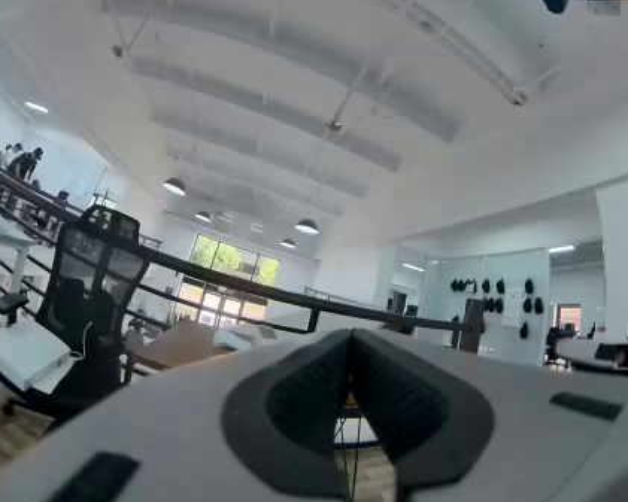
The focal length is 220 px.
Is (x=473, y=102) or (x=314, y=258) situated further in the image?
(x=314, y=258)

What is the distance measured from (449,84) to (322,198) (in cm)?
465.2

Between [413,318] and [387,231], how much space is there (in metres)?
2.622

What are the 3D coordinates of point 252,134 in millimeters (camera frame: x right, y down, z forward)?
(-1405, -2508, 4500)

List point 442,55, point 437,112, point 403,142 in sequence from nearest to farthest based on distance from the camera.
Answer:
point 442,55 → point 437,112 → point 403,142

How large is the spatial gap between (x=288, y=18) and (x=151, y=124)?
14.780 ft

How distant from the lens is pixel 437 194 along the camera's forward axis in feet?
9.549

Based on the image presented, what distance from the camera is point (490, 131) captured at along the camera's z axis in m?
2.085

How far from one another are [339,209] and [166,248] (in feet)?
18.224

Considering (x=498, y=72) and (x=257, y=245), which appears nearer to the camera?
(x=498, y=72)

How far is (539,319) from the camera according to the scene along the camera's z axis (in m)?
2.478

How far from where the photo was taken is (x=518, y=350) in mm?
2688

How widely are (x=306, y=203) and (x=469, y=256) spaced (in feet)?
14.778

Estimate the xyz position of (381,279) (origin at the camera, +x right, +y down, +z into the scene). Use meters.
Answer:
(1.373, 0.608, 4.509)

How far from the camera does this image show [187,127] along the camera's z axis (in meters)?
4.544

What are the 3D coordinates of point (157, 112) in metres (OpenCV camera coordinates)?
(-3.898, -3.155, 4.316)

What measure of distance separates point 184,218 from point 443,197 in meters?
7.156

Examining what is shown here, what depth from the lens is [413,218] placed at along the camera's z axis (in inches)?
132.64

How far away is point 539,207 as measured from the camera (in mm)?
1557

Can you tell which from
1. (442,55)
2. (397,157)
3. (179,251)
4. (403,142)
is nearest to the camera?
(442,55)

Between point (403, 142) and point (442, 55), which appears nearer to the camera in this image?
point (442, 55)

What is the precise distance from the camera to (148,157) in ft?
16.524

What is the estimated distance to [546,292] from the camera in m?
2.452
